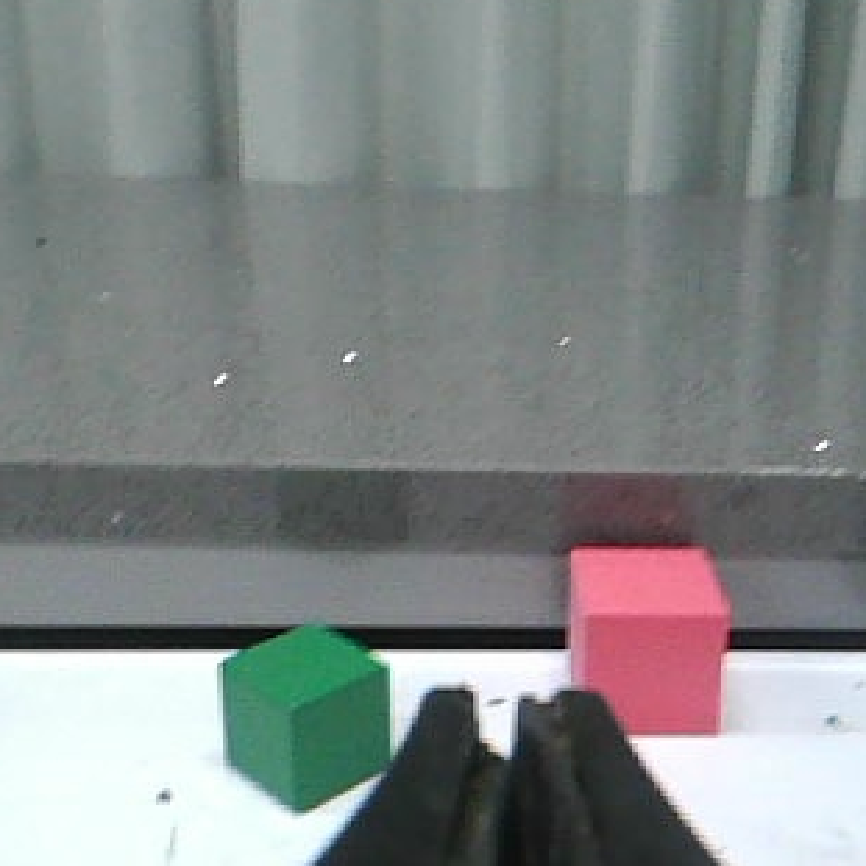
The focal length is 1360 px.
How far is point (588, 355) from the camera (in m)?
0.760
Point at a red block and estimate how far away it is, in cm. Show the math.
Position in the image: (647, 605)
Edge pixels: (650, 549), (650, 733)
Span in the image = 733 - 549 = 184 px
Actual span ≈ 7.9 cm
Depth = focal length · actual span / span in the image = 1360 · 7.9 / 184 = 58.4 cm
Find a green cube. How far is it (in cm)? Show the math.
Position in the image: (307, 697)
Edge pixels: (304, 627), (304, 808)
Span in the image = 808 - 627 = 181 px
Actual span ≈ 7.1 cm
Depth = focal length · actual span / span in the image = 1360 · 7.1 / 181 = 53.3 cm
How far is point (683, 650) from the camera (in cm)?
56.1
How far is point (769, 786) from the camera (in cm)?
54.9
